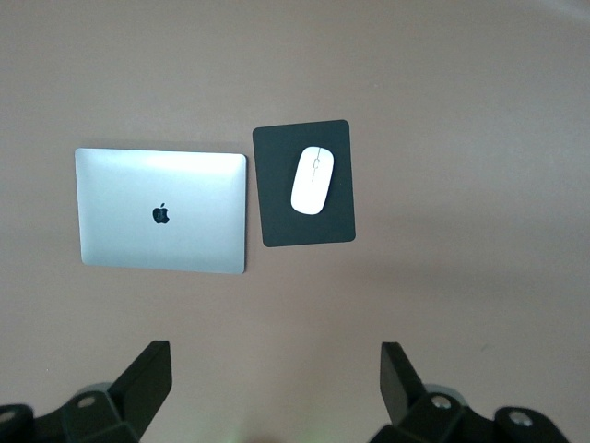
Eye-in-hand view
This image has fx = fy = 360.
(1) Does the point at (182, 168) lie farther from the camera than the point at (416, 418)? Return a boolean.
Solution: true
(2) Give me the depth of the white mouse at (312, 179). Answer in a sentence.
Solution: It's roughly 59.4 cm from the lens.
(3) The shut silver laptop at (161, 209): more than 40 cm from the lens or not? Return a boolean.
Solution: true
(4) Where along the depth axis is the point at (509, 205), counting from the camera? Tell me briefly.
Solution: Depth: 60.9 cm.
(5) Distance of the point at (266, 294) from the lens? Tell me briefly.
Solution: 65.6 cm.
